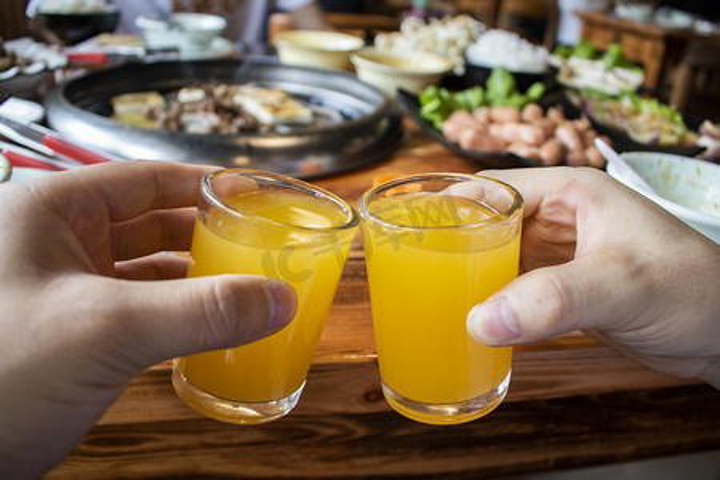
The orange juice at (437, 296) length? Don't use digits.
Eight centimetres.
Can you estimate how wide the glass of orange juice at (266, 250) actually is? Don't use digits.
Five centimetres.
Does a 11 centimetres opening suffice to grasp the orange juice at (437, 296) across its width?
Yes.
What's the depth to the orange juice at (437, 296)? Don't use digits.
Thirty centimetres.
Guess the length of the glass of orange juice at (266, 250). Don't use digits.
Nine centimetres.
